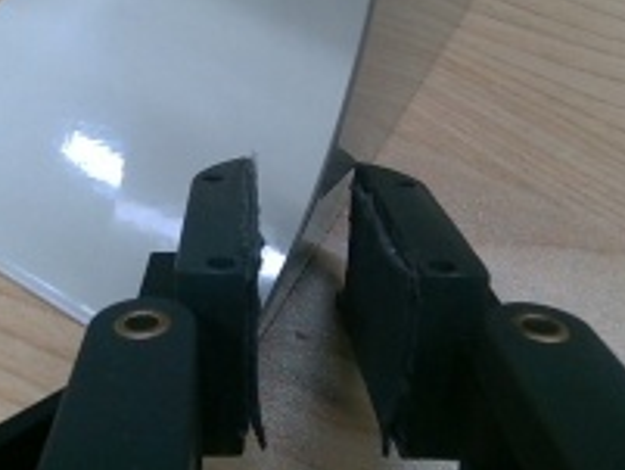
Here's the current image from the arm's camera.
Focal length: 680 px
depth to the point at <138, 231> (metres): 0.12
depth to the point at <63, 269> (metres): 0.11
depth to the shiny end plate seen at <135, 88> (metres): 0.13
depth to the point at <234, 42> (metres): 0.14
